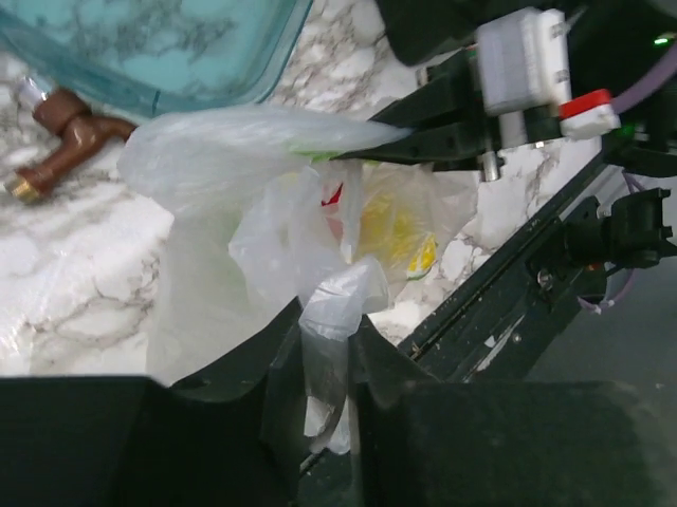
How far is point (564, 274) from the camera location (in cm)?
58.6

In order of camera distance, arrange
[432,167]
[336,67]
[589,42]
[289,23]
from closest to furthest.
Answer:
[589,42]
[432,167]
[289,23]
[336,67]

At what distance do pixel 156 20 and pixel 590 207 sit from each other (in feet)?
2.073

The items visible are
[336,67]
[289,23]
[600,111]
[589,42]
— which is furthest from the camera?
[336,67]

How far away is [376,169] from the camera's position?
1.141 feet

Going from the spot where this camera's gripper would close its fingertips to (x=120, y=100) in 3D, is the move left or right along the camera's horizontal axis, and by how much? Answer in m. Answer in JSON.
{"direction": "left", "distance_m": 0.154}

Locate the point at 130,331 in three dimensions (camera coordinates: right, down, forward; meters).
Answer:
(-0.176, 0.061, 0.344)

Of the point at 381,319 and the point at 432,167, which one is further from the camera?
the point at 381,319

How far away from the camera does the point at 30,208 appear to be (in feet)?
1.063

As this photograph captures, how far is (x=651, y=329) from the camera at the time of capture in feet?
2.200

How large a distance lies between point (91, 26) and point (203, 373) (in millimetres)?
410

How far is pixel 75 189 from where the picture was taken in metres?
0.340

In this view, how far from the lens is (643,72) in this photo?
0.233 metres

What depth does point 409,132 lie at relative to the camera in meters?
0.276

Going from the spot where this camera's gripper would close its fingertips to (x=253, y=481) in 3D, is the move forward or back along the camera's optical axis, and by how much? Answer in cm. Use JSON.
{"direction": "back", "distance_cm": 8.4}

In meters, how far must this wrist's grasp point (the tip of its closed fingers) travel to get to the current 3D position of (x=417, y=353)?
0.345

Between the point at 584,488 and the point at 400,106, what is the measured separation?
271 mm

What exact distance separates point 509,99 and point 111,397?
206 mm

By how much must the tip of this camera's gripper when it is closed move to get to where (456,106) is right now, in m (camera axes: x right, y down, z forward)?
(0.073, -0.107, 0.090)

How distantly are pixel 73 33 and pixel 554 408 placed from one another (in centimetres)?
45.7

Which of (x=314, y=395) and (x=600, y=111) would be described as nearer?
(x=314, y=395)

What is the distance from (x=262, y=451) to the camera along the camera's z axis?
0.210ft

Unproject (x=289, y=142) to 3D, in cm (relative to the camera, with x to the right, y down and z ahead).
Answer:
(-2.9, -6.5, 22.9)

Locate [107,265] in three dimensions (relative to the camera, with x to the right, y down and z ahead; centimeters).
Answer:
(-19.5, 0.6, 34.2)

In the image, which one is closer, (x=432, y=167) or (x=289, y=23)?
(x=432, y=167)

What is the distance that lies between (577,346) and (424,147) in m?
0.470

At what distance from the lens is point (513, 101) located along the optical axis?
193 millimetres
